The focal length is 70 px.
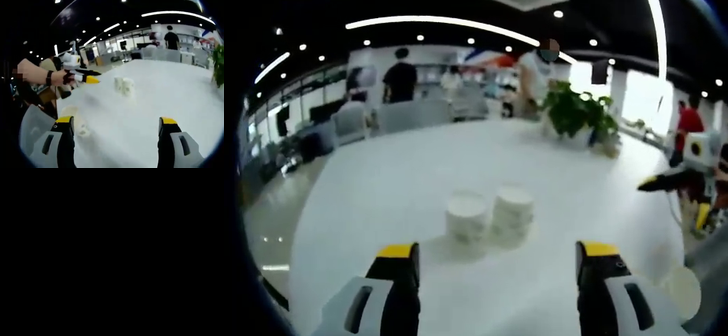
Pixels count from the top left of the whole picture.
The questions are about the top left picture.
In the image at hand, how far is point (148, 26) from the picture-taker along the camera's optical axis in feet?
12.004

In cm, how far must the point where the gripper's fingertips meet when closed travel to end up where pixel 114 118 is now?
14.4

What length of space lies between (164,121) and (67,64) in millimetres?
353

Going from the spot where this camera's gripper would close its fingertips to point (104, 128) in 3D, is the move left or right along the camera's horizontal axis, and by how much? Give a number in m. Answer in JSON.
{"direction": "left", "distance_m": 0.049}

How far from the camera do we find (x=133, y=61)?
43.96 inches

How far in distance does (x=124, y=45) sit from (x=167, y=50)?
13.318 ft

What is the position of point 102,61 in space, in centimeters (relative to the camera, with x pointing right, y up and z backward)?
(-98.3, 175.0, -515.4)

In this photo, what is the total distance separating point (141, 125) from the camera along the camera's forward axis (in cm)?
20.2

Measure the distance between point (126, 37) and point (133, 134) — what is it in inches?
250.54

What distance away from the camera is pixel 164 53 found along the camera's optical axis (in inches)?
32.50

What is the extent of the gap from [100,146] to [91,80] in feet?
0.741

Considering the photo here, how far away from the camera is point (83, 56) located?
5393mm

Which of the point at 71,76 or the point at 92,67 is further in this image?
the point at 92,67

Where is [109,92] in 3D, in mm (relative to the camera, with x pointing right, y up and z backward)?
(-36, -42, -432)

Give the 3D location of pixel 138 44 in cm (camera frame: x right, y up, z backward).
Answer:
(163.8, 292.5, -456.5)

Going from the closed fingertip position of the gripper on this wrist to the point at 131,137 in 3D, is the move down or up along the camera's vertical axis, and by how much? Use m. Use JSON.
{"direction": "down", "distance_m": 0.097}

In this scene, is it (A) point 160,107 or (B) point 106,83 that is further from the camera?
(B) point 106,83

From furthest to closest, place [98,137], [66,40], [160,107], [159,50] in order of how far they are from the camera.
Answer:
[66,40], [159,50], [160,107], [98,137]

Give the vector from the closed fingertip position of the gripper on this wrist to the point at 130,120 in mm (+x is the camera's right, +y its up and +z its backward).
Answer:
(40, -66, -106)

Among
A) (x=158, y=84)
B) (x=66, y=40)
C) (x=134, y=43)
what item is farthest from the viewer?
(x=134, y=43)

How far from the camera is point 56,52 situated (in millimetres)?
4048

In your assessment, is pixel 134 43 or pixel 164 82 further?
pixel 134 43

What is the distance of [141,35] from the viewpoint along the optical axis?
4.532 metres

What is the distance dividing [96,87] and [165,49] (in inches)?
40.28

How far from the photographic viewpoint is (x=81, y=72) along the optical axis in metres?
0.345

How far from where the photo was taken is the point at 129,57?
5.246 m

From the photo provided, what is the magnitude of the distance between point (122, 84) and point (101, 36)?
6154 mm
